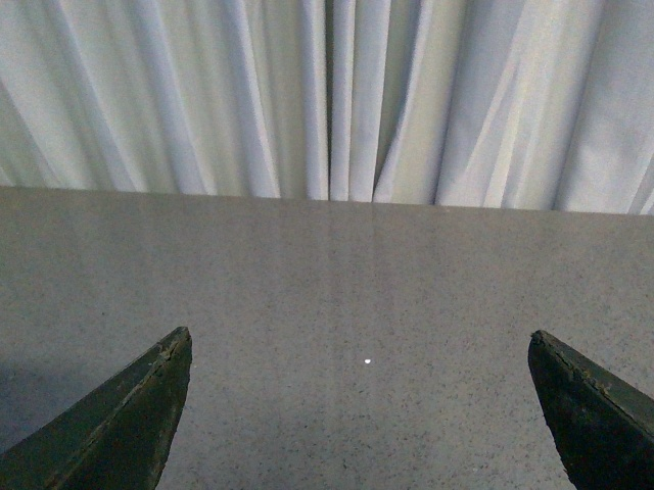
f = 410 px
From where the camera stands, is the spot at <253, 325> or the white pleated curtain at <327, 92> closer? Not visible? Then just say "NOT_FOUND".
The spot at <253, 325>
